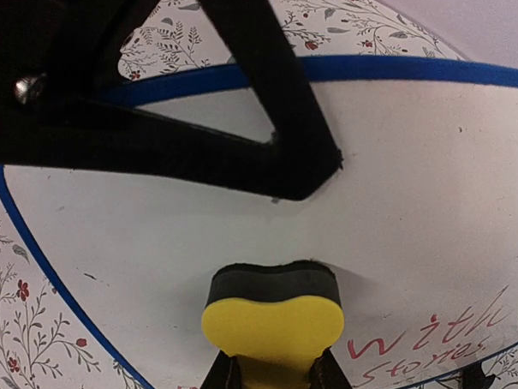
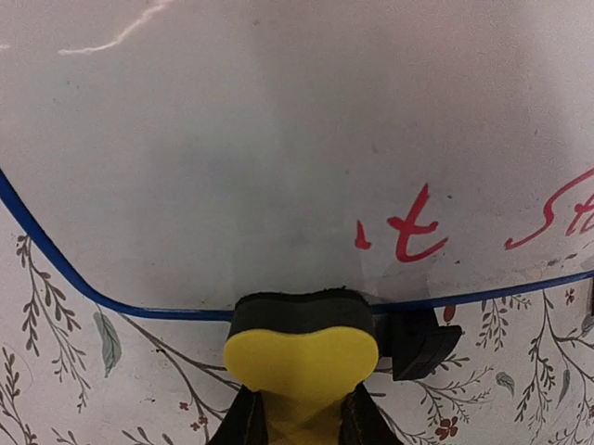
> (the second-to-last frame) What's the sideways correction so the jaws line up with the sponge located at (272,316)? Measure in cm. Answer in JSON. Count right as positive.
{"right_cm": -0.1}
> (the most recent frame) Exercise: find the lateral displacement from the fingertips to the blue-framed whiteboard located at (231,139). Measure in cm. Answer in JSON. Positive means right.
{"right_cm": -1.2}
